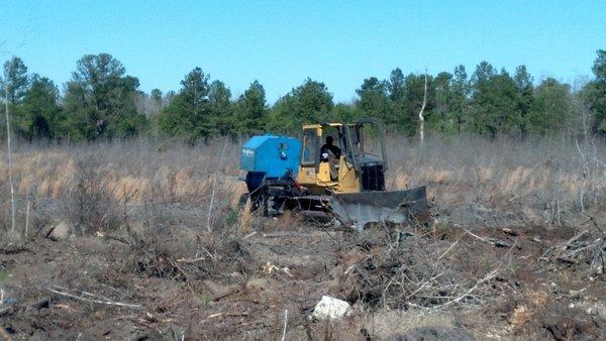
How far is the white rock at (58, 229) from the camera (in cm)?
1421.1
